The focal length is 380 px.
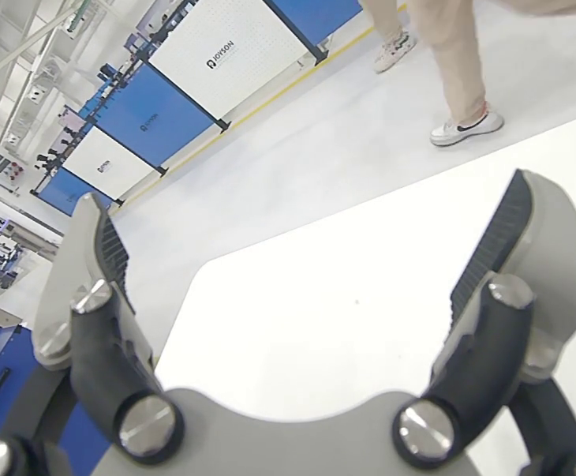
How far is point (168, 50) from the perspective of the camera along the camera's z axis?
358.5 cm

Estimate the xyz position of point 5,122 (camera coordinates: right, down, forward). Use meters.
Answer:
(-4.473, -1.787, 5.607)

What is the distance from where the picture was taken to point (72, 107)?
16.920 ft

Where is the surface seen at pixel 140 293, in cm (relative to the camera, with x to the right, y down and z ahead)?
(-117.6, 44.8, 318.9)

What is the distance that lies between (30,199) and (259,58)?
4678 millimetres

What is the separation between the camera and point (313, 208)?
6.725 feet

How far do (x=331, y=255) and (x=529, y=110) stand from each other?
3.992 ft

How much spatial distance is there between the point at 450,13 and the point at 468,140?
21.62 inches

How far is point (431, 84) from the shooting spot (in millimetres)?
1898

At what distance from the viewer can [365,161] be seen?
1950 mm

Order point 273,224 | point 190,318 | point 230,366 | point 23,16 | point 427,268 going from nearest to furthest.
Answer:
point 427,268, point 230,366, point 190,318, point 273,224, point 23,16

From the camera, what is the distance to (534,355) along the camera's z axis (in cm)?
7.8

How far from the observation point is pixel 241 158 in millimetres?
3308

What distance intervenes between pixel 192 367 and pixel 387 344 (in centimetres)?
41.8

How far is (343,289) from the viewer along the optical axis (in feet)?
1.932

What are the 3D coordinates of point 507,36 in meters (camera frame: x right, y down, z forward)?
(1.059, -0.946, 1.662)

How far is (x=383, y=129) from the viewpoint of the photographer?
199.3 cm

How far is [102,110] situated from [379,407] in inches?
206.71

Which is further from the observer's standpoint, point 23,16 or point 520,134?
point 23,16

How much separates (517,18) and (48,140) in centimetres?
617.8

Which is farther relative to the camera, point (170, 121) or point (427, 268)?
point (170, 121)

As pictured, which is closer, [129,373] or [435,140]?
[129,373]

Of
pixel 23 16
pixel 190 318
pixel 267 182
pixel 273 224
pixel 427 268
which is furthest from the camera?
pixel 23 16
